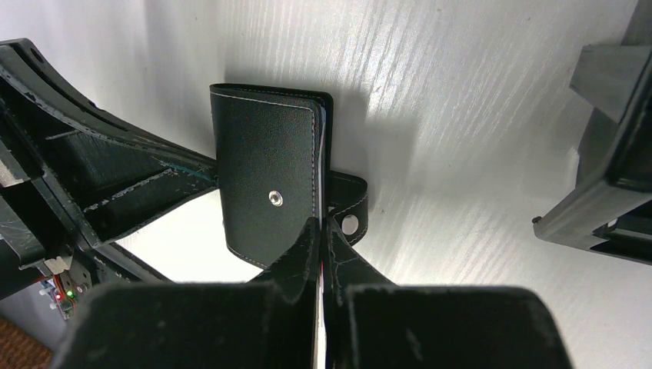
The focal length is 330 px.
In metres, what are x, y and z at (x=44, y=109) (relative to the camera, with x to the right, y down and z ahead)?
(-0.123, -0.034, 0.145)

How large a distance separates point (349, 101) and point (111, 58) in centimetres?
18.6

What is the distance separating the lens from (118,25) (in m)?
0.22

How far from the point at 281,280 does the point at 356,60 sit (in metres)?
0.11

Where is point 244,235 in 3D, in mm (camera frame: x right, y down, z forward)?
(-49, 30, 204)

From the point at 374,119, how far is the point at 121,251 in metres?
0.30

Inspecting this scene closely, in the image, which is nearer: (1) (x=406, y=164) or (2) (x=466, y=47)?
(2) (x=466, y=47)

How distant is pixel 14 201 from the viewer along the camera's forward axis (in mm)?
146

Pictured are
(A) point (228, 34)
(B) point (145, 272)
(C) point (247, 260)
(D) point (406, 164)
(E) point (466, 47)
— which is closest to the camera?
(E) point (466, 47)

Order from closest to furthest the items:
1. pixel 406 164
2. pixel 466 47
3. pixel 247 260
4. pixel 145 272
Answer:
pixel 466 47 → pixel 406 164 → pixel 247 260 → pixel 145 272

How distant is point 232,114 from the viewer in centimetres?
17.2

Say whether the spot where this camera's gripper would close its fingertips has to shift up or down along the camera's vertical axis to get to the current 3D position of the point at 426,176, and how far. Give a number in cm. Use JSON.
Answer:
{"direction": "up", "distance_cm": 2.1}

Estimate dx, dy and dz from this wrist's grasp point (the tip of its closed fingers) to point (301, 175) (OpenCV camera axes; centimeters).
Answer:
(-0.9, -2.2, 1.2)

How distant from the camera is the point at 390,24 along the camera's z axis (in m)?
0.14

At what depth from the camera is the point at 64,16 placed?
0.24 metres

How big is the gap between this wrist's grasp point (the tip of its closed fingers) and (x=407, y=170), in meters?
0.05

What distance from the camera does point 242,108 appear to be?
6.55 inches

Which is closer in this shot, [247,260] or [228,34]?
[228,34]

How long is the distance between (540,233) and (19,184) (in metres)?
0.21

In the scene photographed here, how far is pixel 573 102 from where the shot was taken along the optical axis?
122 mm

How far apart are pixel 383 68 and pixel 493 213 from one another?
3.24 inches

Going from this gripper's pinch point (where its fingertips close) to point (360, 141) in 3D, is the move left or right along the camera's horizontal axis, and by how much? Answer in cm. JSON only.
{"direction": "right", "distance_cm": 2.0}

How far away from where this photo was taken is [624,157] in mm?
60

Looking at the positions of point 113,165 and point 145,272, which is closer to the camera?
point 113,165

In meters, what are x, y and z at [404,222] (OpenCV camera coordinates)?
(0.041, 0.019, 0.173)

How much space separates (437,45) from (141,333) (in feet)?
0.47

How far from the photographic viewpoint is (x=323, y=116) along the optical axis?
0.15 metres
